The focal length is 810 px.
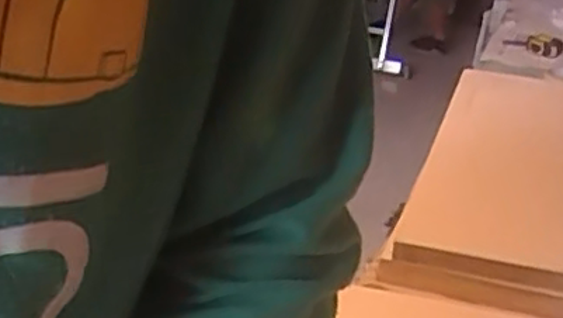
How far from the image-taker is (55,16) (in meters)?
0.20

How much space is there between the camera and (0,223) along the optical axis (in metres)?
0.22

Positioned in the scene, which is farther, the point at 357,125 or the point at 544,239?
the point at 544,239

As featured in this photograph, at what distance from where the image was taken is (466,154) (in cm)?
128.3

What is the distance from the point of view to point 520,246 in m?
1.11

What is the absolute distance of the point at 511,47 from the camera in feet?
5.33

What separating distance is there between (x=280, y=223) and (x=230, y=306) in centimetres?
3.8

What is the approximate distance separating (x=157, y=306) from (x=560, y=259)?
821 mm

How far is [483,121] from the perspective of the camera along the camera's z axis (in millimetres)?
1306

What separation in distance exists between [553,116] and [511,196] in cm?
15.4

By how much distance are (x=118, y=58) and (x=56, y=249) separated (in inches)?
2.29

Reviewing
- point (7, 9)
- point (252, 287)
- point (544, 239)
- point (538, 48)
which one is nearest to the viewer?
point (7, 9)

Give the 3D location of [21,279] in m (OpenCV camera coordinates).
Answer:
(-0.072, 0.034, 0.231)

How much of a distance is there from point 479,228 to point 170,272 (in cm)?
92.3

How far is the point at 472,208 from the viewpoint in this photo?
47.94 inches

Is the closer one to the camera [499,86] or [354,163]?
[354,163]

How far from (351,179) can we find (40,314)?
13.7 centimetres

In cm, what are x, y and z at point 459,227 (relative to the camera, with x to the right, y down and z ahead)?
(27.0, 10.3, 120.8)

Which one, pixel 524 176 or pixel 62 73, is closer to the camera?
pixel 62 73

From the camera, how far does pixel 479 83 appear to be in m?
1.36

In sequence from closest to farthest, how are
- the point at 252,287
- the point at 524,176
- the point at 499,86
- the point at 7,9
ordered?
1. the point at 7,9
2. the point at 252,287
3. the point at 524,176
4. the point at 499,86

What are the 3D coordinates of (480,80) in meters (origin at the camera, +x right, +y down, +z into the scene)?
(0.341, -0.133, 1.363)

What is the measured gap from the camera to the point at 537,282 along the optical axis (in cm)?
70.8
